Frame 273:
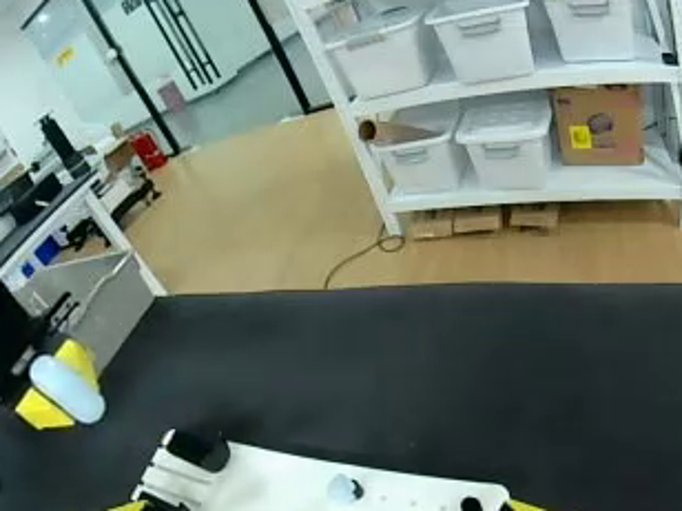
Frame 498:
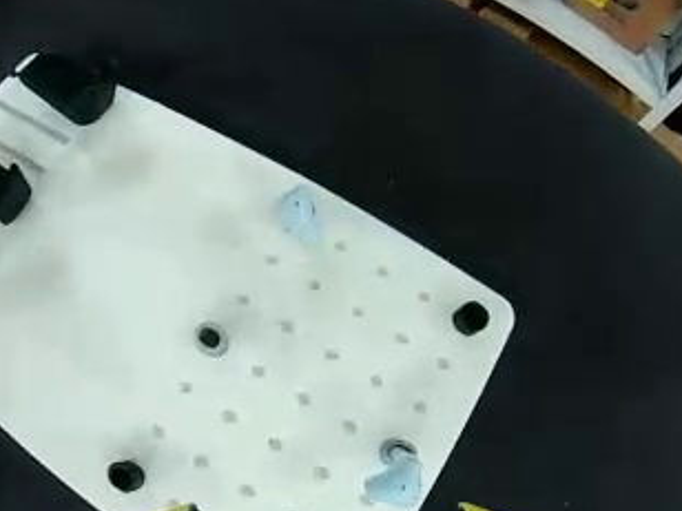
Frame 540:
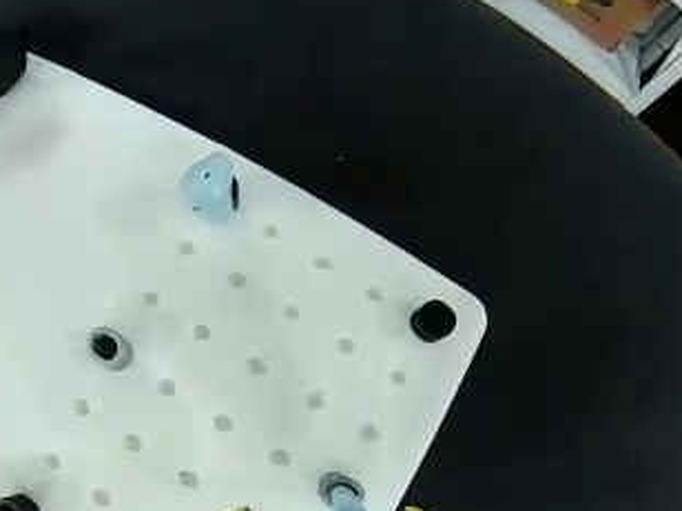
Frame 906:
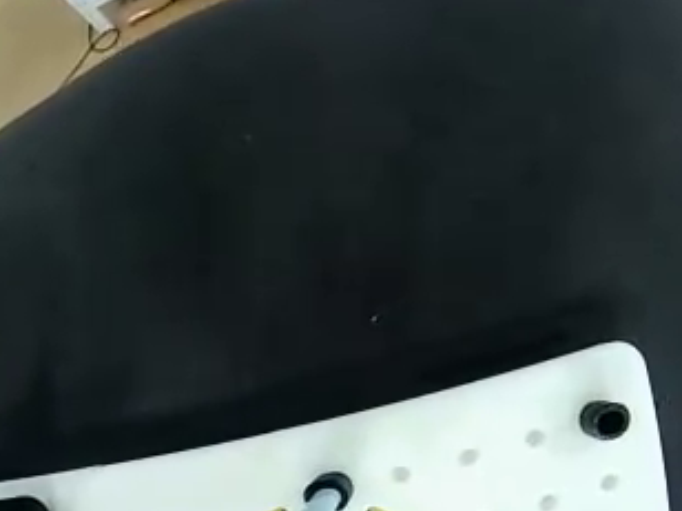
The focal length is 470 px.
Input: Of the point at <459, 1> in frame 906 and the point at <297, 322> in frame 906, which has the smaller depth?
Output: the point at <297, 322> in frame 906
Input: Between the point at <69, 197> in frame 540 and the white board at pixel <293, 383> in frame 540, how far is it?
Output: 10 cm
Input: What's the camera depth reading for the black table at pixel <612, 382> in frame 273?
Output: 27 cm
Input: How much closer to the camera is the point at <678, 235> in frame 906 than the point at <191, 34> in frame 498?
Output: 11 cm
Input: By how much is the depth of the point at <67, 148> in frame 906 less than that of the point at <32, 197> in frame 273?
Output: 161 cm
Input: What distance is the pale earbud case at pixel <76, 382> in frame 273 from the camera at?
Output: 25 cm
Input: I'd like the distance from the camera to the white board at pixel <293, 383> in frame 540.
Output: 14 cm
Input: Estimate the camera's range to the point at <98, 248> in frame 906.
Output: 17 cm
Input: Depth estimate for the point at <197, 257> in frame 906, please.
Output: 16 cm
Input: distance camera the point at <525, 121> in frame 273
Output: 145 cm
